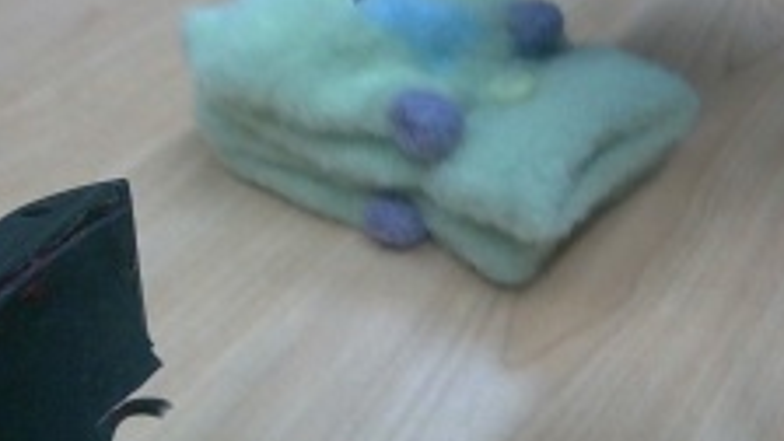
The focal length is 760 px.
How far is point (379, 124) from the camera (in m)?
0.17
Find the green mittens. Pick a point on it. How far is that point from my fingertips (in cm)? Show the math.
Where the fingertips would meet: at (498, 240), depth ≈ 11.4 cm
Green mittens: at (446, 99), depth ≈ 16.4 cm
Ahead = object depth - fingertip depth = 16.4 - 11.4 = 5.0 cm
Right of the fingertips ≈ -0.7 cm
Down from the fingertips ≈ -2.7 cm
Total distance = √(ahead² + right² + down²) = √(5.0² + (-0.7)² + (-2.7)²) = 5.7 cm
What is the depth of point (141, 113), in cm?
23.8
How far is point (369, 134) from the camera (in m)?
0.17
